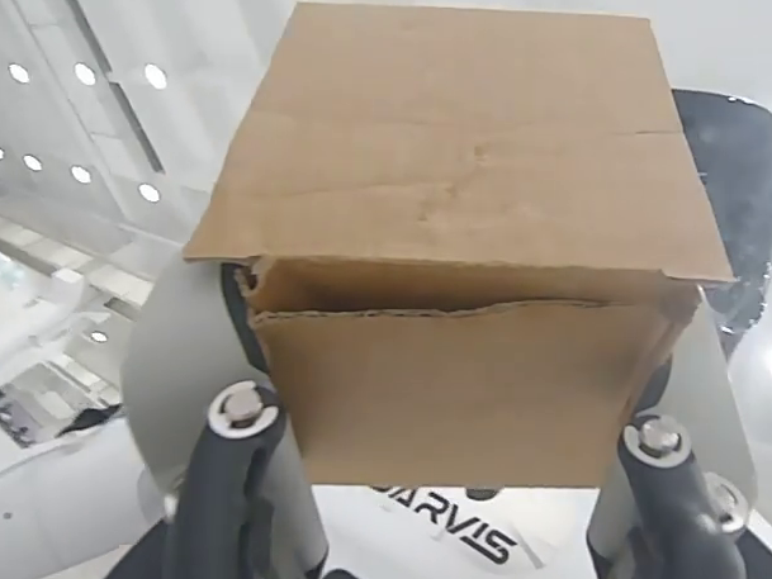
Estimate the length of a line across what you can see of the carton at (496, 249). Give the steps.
Real size ≈ 8.5 cm
Endpoints: (191, 240), (727, 256)
Size in pixels = √((727 - 191)² + (256 - 240)²) = 536 px
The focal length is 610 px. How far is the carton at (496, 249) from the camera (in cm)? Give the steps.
Distance = focal length · real size / size in pixels = 610 · 8.5 / 536 = 9.7 cm
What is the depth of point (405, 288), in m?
0.097
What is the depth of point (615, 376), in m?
0.108
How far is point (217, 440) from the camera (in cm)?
8.3
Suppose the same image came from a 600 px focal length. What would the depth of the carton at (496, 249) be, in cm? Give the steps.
Distance = focal length · real size / size in pixels = 600 · 8.5 / 536 = 9.5 cm
